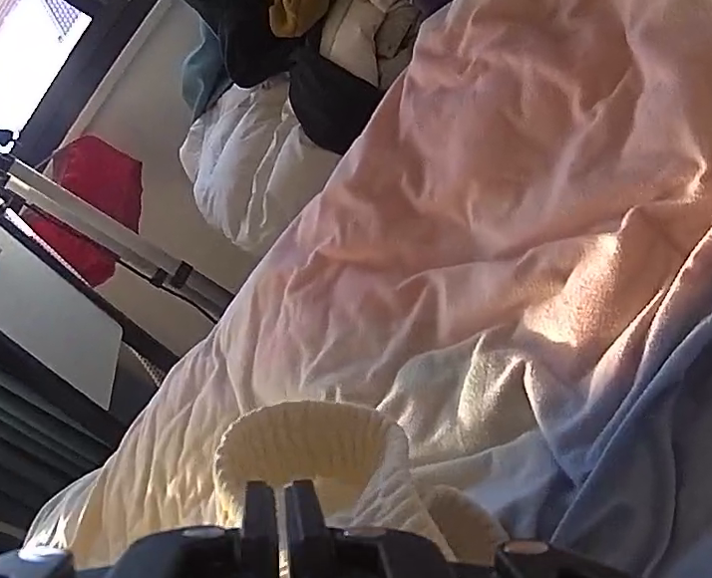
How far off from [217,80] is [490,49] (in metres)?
0.98

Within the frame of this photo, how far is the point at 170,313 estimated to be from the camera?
1.61 metres

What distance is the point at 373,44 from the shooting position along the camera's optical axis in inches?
40.97

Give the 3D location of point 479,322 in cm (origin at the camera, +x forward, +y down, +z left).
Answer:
(39.9, 1.8, -6.7)

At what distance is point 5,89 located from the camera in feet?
5.49

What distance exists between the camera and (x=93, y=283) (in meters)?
1.51

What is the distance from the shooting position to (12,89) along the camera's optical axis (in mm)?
1677

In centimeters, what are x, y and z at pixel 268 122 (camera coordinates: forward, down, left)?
(117.2, -27.0, 13.7)

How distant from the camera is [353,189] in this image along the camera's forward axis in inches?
20.82

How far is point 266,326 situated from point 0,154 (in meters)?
0.97

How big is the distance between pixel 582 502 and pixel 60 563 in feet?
0.75

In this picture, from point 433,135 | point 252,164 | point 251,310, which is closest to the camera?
point 433,135

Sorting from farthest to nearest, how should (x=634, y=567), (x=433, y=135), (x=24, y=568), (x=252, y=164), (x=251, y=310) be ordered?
(x=252, y=164) → (x=251, y=310) → (x=433, y=135) → (x=634, y=567) → (x=24, y=568)

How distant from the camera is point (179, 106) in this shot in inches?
62.54

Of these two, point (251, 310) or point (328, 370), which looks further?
point (251, 310)

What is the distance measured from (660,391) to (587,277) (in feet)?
0.27

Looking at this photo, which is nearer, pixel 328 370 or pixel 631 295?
pixel 631 295

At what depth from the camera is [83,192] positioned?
1503 millimetres

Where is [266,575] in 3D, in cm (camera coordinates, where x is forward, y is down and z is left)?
(8.8, 3.6, 1.1)

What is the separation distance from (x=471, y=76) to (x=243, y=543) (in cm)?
43.6

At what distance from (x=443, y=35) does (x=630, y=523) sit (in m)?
0.38

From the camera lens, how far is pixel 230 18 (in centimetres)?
122.9
